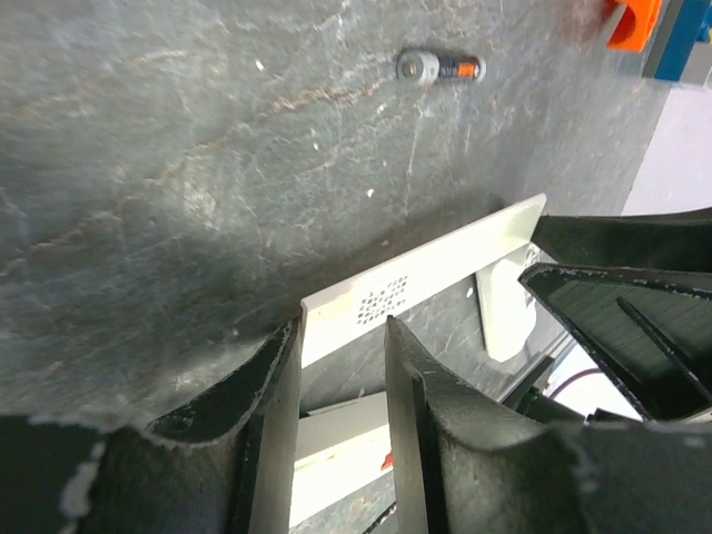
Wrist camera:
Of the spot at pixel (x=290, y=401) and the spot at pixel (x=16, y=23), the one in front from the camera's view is the spot at pixel (x=16, y=23).
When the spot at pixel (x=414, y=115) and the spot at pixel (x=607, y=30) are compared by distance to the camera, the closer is the spot at pixel (x=414, y=115).
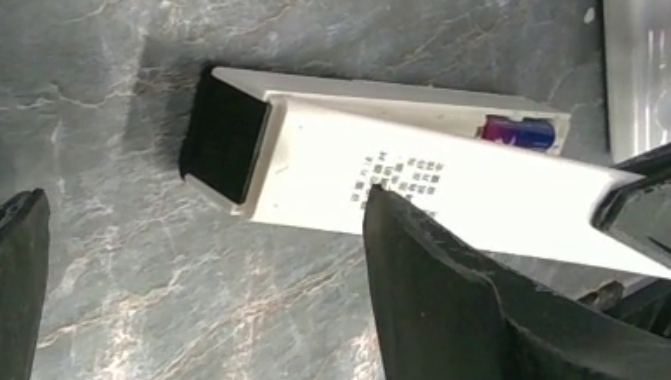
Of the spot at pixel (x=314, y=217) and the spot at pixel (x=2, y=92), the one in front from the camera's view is the spot at pixel (x=2, y=92).
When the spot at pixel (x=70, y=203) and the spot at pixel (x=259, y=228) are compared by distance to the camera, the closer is the spot at pixel (x=70, y=203).
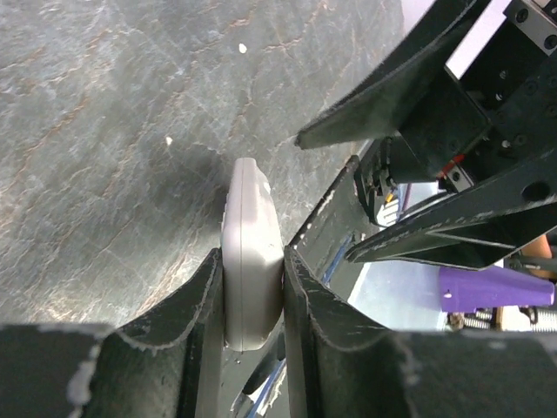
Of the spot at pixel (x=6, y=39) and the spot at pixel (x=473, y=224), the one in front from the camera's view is the spot at pixel (x=6, y=39).
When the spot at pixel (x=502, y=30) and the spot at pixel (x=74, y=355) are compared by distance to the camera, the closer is the spot at pixel (x=74, y=355).
